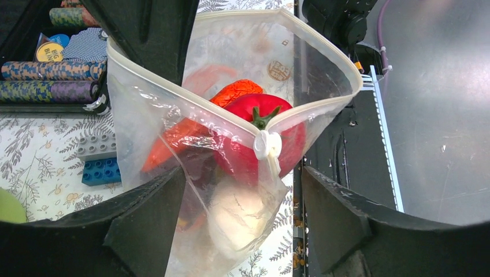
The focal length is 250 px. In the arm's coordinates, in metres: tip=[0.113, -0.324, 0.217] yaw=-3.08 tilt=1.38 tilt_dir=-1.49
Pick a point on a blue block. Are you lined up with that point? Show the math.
Blue block: at (101, 171)
Going straight down, the gripper lands at: (253, 230)
Error right in the image: about -0.219 m
Error up in the image: about 0.078 m
Image right, in the arm's axes = (cos(yaw), sin(yaw)) = (cos(-3.08), sin(-3.08)) = (-0.998, -0.062)
Image up, in the arm's axes = (-sin(yaw), cos(yaw)) = (0.062, -0.998)
Move = error right * image right + error up * image up = -0.219 * (-0.998, -0.062) + 0.078 * (0.062, -0.998) = (0.223, -0.064) m
Goal = tip + move = (0.113, -0.324) + (0.223, -0.064) = (0.336, -0.388) m
Length of the move = sqrt(0.223^2 + (-0.064)^2) = 0.232 m
Lined up (within 0.02 m)? 0.232 >= 0.02, so no
